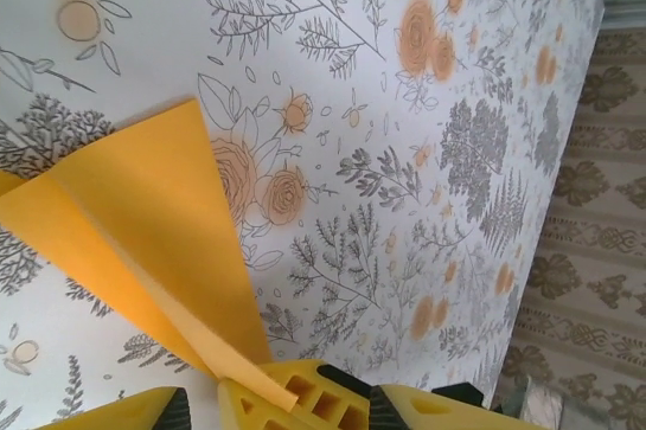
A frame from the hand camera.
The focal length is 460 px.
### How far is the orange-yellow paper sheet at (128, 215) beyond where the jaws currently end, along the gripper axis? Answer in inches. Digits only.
3

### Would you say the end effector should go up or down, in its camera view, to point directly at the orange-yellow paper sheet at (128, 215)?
up

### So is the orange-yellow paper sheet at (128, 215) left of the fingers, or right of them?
left

